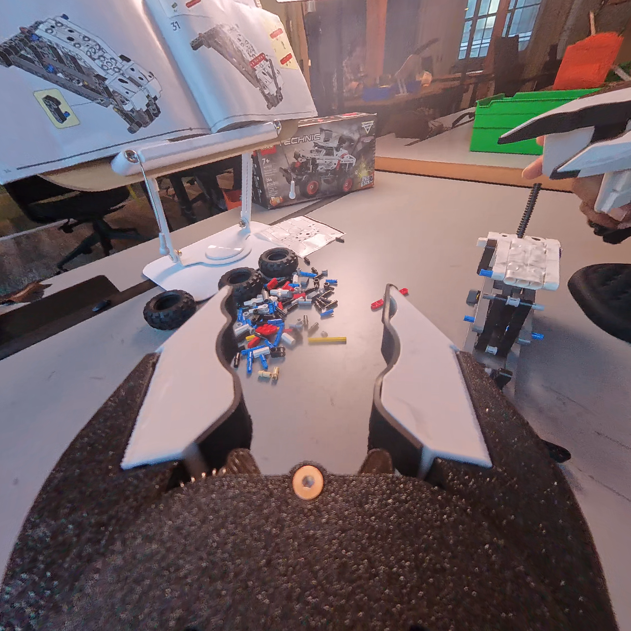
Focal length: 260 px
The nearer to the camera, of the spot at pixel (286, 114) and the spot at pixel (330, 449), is the spot at pixel (330, 449).
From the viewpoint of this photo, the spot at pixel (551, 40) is 3897 millimetres away.
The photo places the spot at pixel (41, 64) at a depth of 215 millimetres.
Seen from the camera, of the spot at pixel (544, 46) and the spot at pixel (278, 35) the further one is the spot at pixel (544, 46).
